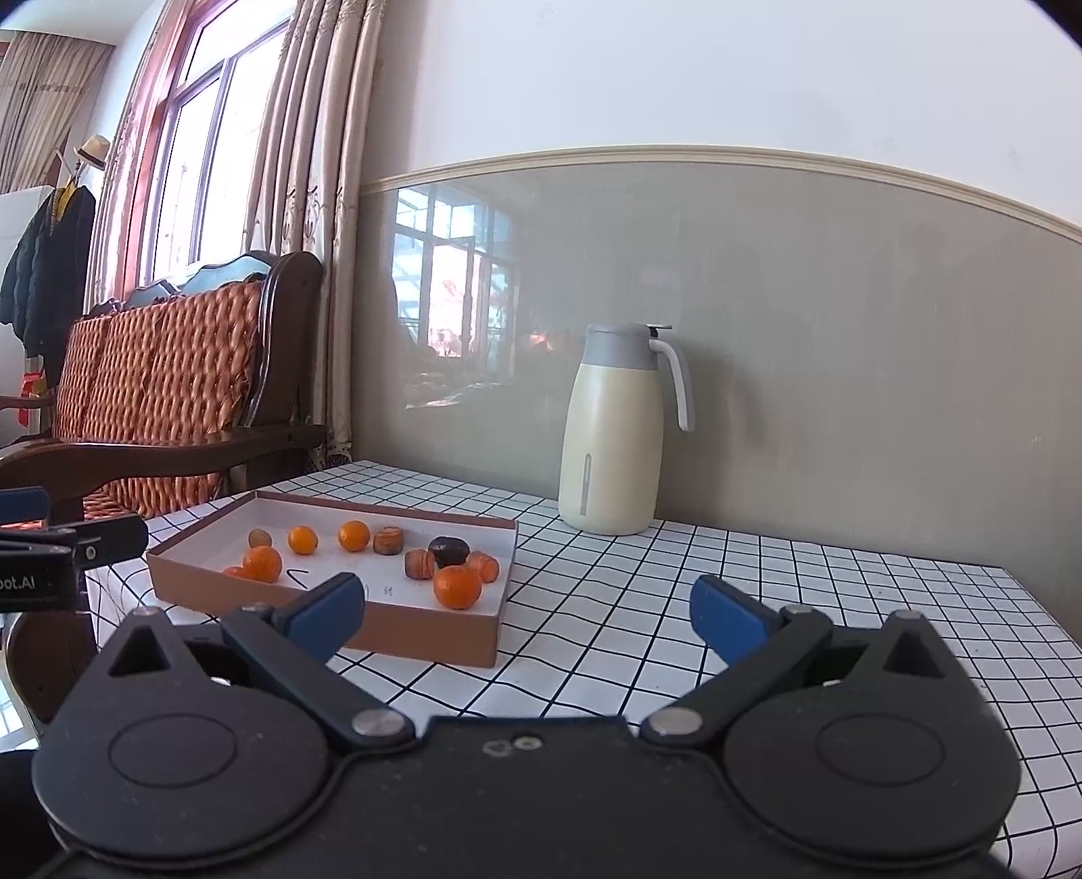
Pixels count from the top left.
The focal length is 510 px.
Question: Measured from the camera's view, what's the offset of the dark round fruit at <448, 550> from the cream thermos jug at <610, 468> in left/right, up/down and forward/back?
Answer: Left 7.3 inches; down 3.3 inches; back 5.0 inches

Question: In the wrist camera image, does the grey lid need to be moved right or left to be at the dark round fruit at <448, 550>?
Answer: Left

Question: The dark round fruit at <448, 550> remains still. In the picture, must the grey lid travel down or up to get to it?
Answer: Down

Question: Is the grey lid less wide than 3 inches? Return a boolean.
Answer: True

